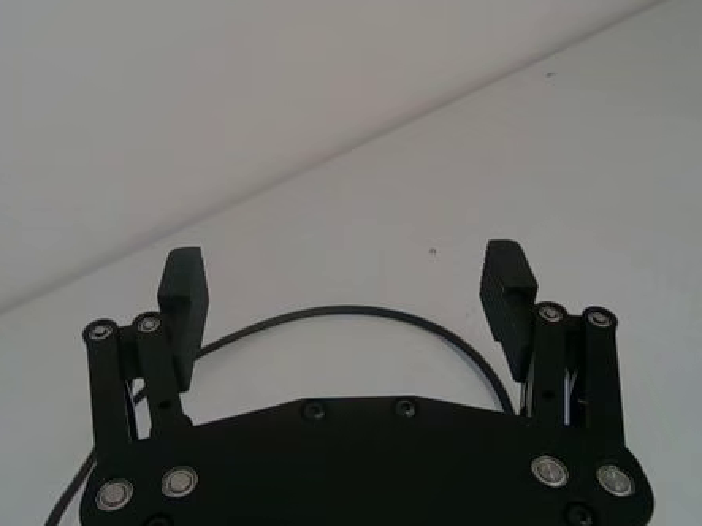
> What is the true 3D distance from pixel (479, 480) to pixel (32, 362)?
Options: 295.9cm | 75.7cm | 38.3cm | 149.7cm
38.3cm
> Straight-line distance, pixel (160, 349) to pixel (141, 144)?
Options: 7.1cm | 33.8cm | 15.5cm
33.8cm
> How far does the camera sit from pixel (569, 81)?
Options: 20.9cm | 61.7cm | 35.9cm | 12.2cm
61.7cm
> Distance of pixel (160, 349) from the lens?
Options: 14.0cm | 29.8cm
14.0cm
> farther from camera: pixel (376, 40) than pixel (32, 362)?
Options: No | Yes
Yes
> Please tell me the depth of pixel (479, 480) as seen from the camera.
Options: 20.0cm | 10.3cm | 75.0cm | 38.7cm
10.3cm
> Compute the depth of pixel (72, 393) in camera coordinates.
Options: 54.8cm | 78.5cm | 38.3cm
38.3cm
